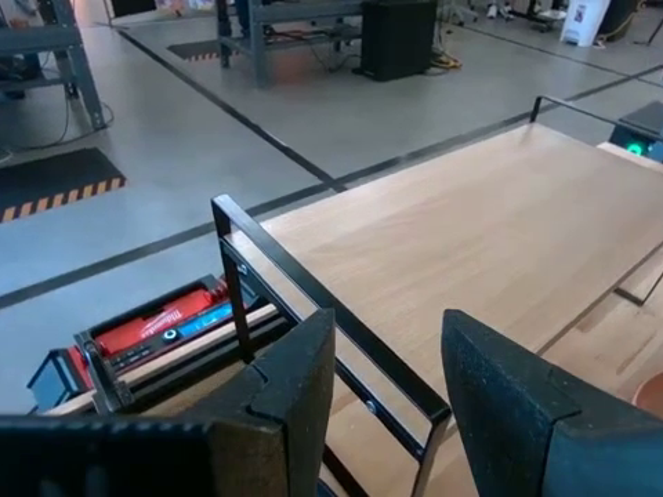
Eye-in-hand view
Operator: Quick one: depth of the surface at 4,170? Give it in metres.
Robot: Approximately 2.392 m.
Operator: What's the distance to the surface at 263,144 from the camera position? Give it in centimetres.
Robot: Approximately 279.3 cm.
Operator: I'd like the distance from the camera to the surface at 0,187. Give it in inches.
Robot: Approximately 89.4 in.
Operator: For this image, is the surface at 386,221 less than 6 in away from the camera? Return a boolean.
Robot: False
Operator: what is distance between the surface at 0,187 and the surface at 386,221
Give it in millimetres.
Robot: Approximately 2565 mm.
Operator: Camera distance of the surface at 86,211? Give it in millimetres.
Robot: Approximately 2134 mm.
